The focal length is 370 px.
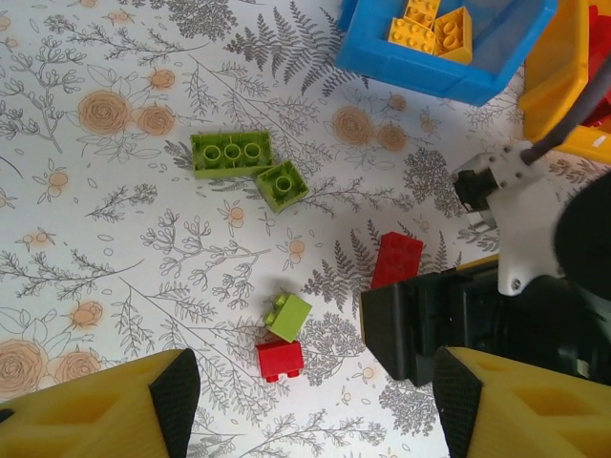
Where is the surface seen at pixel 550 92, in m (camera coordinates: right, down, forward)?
(0.238, -0.136, 0.362)

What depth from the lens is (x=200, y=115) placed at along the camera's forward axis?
322 millimetres

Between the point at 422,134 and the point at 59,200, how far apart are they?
0.326 metres

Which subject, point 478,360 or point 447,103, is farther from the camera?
point 447,103

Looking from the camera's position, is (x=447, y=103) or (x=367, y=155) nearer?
(x=367, y=155)

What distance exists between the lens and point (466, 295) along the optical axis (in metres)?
0.183

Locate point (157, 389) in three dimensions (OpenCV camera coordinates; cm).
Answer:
(-2.9, 3.1, 7.2)

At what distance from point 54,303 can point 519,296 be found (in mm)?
305

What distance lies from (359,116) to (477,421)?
1.058ft

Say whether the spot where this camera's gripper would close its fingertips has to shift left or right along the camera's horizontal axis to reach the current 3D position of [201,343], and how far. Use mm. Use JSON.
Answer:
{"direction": "left", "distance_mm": 85}

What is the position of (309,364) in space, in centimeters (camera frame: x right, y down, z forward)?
(0.1, 11.0, 30.3)

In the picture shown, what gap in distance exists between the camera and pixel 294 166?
1.010 feet

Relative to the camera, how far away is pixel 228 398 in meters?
0.284

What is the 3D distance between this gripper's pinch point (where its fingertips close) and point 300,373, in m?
0.222

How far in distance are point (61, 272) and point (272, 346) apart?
0.548ft

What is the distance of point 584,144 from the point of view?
370 millimetres

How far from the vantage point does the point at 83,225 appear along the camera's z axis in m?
0.285

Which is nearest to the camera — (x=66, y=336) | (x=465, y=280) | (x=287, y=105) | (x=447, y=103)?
(x=465, y=280)

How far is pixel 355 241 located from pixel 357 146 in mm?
92

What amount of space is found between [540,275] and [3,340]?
0.344 meters

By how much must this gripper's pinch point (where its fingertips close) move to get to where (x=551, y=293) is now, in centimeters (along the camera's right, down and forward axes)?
(11.4, -0.4, 8.2)

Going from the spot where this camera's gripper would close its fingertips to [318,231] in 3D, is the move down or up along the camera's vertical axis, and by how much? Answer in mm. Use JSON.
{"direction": "up", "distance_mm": 33}

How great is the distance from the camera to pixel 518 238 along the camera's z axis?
186mm

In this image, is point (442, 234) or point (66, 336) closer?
point (66, 336)

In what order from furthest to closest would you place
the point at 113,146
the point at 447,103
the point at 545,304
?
the point at 447,103
the point at 113,146
the point at 545,304

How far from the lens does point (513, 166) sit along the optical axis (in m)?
0.203

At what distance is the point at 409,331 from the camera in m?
0.208
